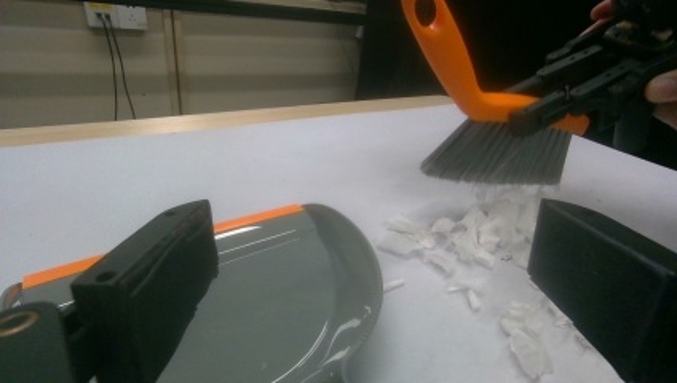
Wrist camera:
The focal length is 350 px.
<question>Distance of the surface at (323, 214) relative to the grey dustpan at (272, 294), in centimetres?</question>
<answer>Just about 7.5 centimetres.</answer>
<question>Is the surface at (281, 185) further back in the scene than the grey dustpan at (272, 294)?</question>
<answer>Yep</answer>
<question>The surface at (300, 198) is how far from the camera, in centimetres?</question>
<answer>30.3 centimetres.</answer>
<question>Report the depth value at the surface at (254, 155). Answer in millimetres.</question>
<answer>Roughly 358 millimetres from the viewpoint.</answer>
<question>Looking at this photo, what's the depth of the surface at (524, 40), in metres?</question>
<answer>I'd estimate 1.058 metres.</answer>
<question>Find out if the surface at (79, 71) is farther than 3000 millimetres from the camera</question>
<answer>Nope</answer>
